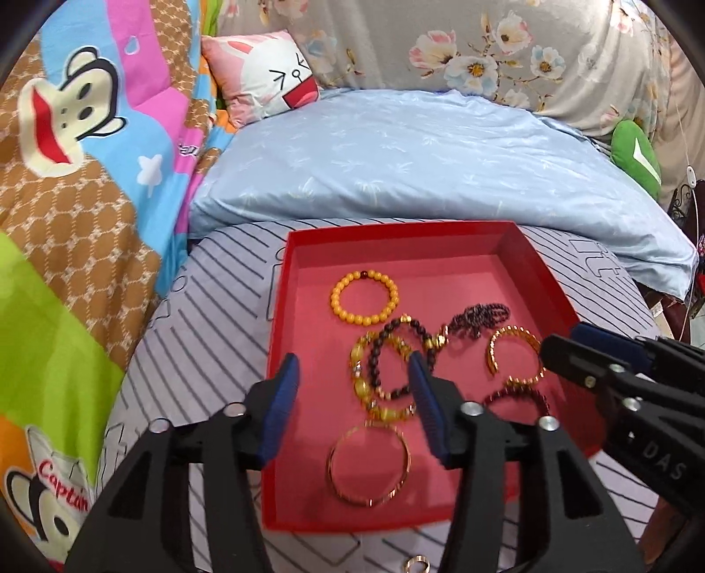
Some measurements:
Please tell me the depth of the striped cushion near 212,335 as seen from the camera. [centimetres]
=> Approx. 23.5 centimetres.
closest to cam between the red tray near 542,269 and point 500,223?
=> The red tray near 542,269.
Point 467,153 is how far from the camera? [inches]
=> Approx. 16.7 inches.
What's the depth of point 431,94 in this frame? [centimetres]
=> Approx. 78.4 centimetres.
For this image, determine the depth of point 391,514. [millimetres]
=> Approx. 130 millimetres.
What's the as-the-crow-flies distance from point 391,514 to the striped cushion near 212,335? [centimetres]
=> Approx. 21.9 centimetres.
